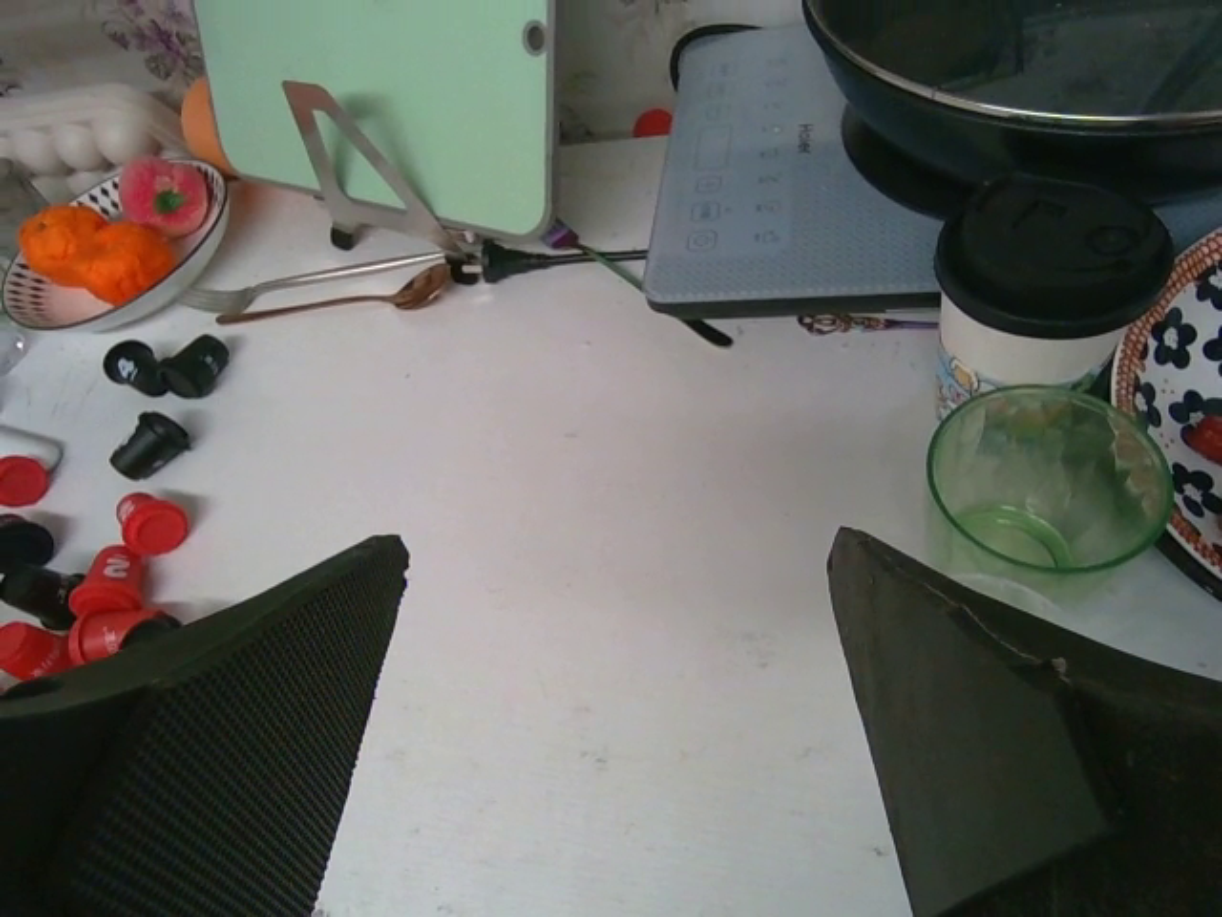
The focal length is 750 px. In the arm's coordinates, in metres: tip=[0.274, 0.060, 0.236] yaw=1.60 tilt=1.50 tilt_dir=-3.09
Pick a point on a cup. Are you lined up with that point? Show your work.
Cup: pixel (1051, 266)
Where the gripper would land, going straight down: (724, 796)
Error right in the image: about 0.157 m
Error up in the image: about 0.162 m
Image right, in the arm's axes = (cos(yaw), sin(yaw)) = (cos(1.60), sin(1.60)) = (-0.029, 1.000)
Image up, in the arm's axes = (-sin(yaw), cos(yaw)) = (-1.000, -0.029)
Move = error right * image right + error up * image up = 0.157 * (-0.029, 1.000) + 0.162 * (-1.000, -0.029) = (-0.167, 0.152) m
Target = tip + move = (0.274, 0.060) + (-0.167, 0.152) = (0.107, 0.212) m
Length of the move = sqrt((-0.167)^2 + 0.152^2) = 0.226 m
Lined up (within 0.02 m)? 0.226 >= 0.02, so no
